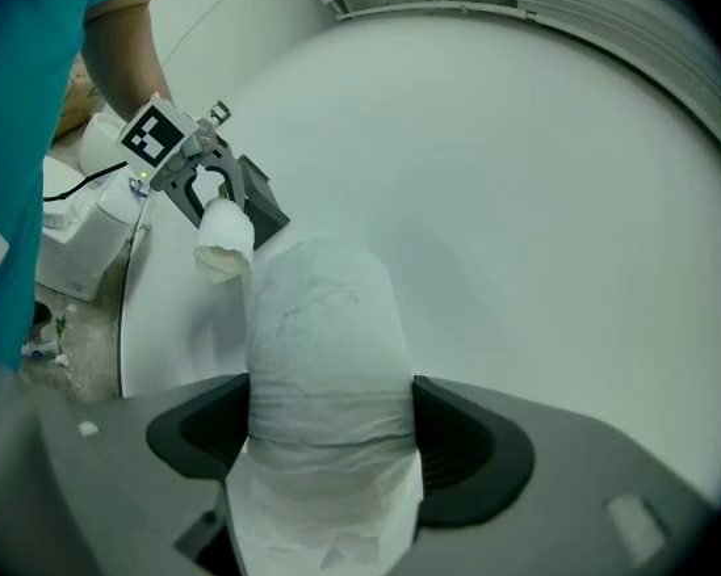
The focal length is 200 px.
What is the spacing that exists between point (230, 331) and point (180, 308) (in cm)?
22.2

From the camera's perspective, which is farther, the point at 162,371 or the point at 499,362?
the point at 162,371

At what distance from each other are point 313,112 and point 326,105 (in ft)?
0.146

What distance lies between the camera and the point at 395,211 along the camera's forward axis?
0.284 m

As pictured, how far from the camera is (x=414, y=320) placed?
0.237 m

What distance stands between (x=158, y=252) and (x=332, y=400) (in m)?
0.855

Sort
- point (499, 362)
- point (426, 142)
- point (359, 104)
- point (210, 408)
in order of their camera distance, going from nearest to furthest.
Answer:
point (210, 408), point (499, 362), point (426, 142), point (359, 104)

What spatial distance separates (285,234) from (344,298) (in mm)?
288

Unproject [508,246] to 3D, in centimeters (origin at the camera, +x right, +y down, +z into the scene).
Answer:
(18.8, -5.0, 22.1)

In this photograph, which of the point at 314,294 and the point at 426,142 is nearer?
the point at 314,294

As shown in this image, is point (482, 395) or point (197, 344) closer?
point (482, 395)

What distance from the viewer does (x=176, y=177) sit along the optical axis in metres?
0.180

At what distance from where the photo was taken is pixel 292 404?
8.4 cm

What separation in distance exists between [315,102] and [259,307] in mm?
703

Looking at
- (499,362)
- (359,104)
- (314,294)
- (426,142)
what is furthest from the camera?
(359,104)

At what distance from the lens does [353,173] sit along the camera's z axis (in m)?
0.331

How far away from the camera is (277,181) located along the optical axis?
404 millimetres

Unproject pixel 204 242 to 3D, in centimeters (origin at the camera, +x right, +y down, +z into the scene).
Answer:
(-19.2, -5.6, 19.8)

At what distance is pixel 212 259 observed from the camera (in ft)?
0.692

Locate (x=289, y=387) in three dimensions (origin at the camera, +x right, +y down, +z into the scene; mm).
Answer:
(-34, 50, 89)

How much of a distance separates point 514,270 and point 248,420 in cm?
29.1

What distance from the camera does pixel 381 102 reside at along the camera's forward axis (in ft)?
1.227

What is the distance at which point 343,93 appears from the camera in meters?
0.441
